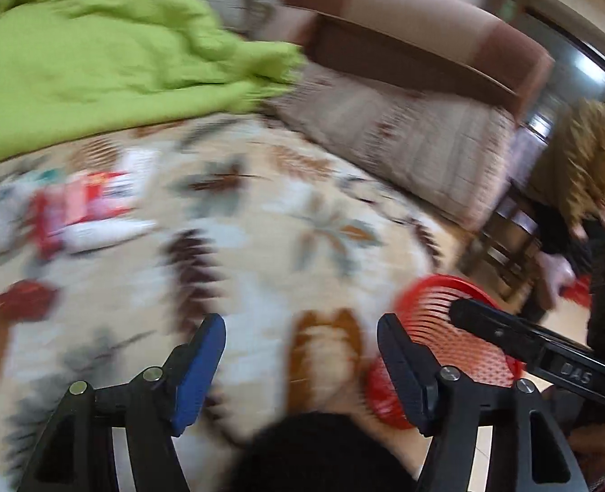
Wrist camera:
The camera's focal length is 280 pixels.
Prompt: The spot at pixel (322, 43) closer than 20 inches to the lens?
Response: No.

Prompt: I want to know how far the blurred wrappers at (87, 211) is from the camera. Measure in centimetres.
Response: The range from the camera to the blurred wrappers at (87, 211) is 24.5 centimetres.

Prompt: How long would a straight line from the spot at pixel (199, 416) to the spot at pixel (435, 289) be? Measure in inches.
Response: The segment joining the spot at pixel (199, 416) and the spot at pixel (435, 289) has a length of 13.1 inches.

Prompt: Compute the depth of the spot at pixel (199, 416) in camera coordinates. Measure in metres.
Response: The distance from the camera to the spot at pixel (199, 416) is 0.175 metres.

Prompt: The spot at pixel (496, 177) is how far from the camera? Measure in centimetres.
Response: The camera sees the spot at pixel (496, 177) at a depth of 45.7 centimetres.

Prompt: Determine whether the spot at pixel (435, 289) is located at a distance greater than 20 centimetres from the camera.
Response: Yes.

